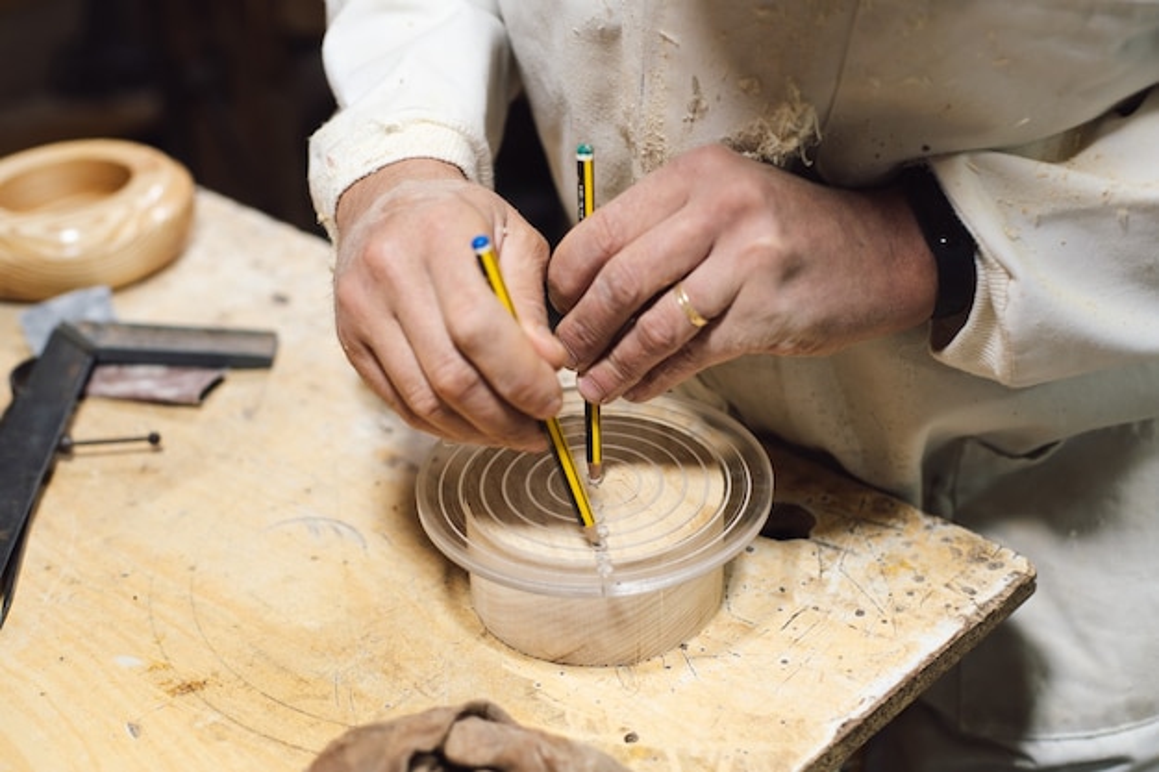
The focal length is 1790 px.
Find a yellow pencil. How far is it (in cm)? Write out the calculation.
Pixel: (580, 215)
Edges: (584, 145), (595, 482)
Span in pixels = sqrt((595 - 584)^2 + (482 - 145)^2) = 337 px
Actual span ≈ 15.0 cm
Depth = focal length * actual span / span in pixels = 1790 * 15.0 / 337 = 79.7 cm
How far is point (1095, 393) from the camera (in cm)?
87.9
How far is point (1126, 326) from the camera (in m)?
0.81
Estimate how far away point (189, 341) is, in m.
1.03
